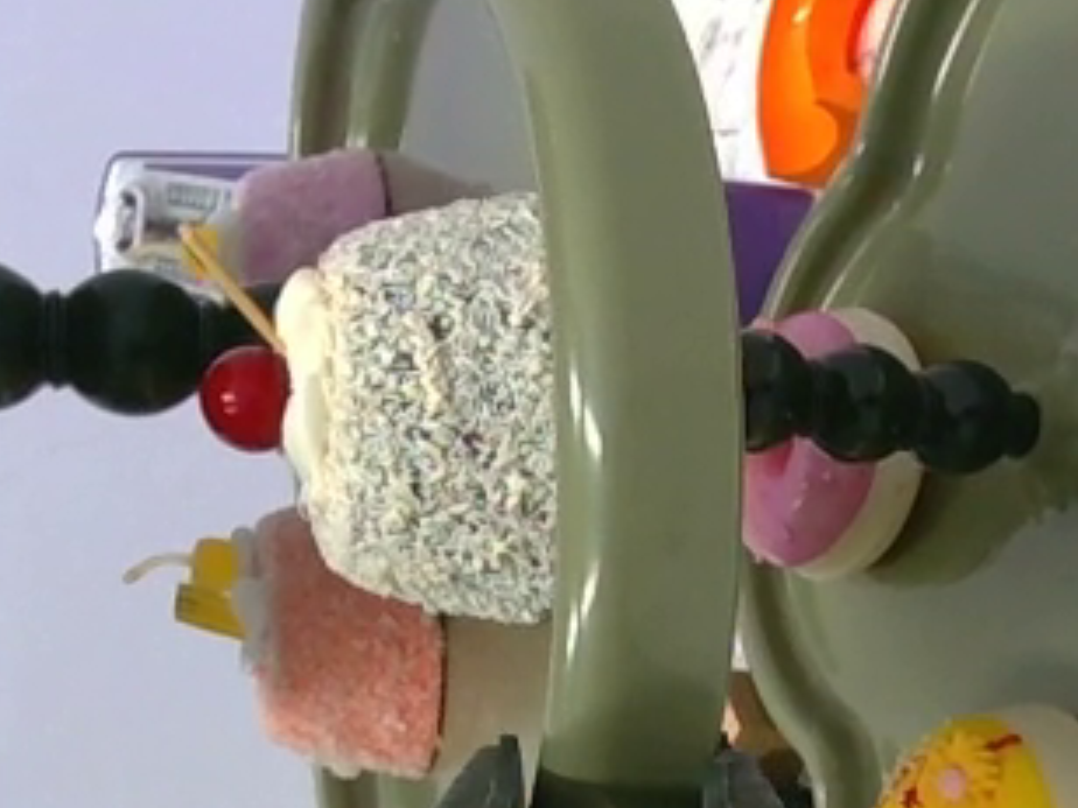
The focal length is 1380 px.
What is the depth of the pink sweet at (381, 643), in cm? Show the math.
Actual size ≈ 3.3 cm
Edges: (264, 643), (446, 643)
Apparent size = 446 − 264 = 182 px
Depth = focal length × actual size / apparent size = 1380 × 3.3 / 182 = 25.0 cm
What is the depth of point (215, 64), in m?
0.59
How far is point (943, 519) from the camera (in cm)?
32.8
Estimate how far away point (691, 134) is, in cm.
13.1
